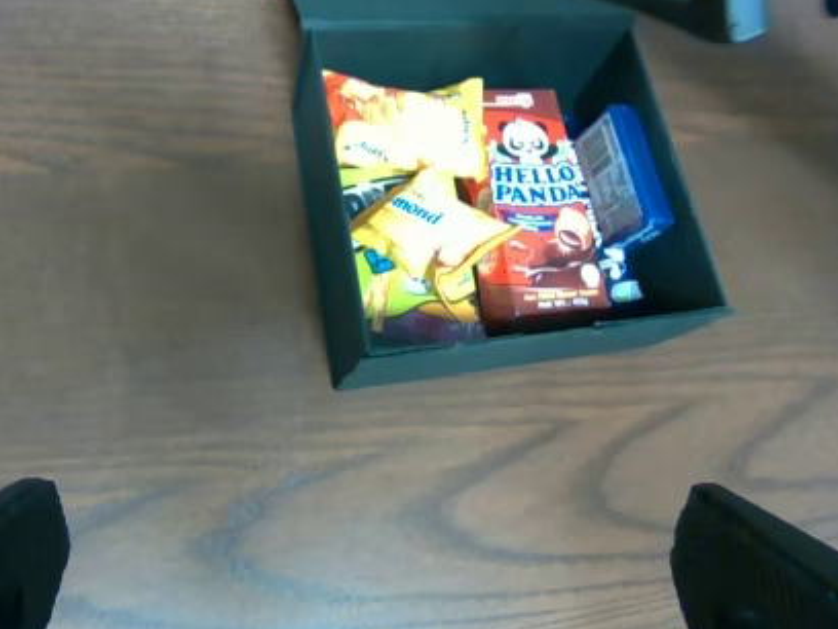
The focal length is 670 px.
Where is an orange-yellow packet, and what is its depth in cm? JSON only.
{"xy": [403, 128], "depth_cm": 36.0}
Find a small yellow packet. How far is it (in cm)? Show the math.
Position in the image: (422, 227)
Opposite edges: (387, 197), (474, 263)
Apparent size = sqrt((474 - 387)^2 + (263 - 197)^2) = 109 px
True size: about 5.6 cm
Depth = focal length * true size / apparent size = 670 * 5.6 / 109 = 34.4 cm
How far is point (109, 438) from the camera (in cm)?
34.1
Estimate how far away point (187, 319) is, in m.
0.37
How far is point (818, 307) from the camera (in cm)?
44.9
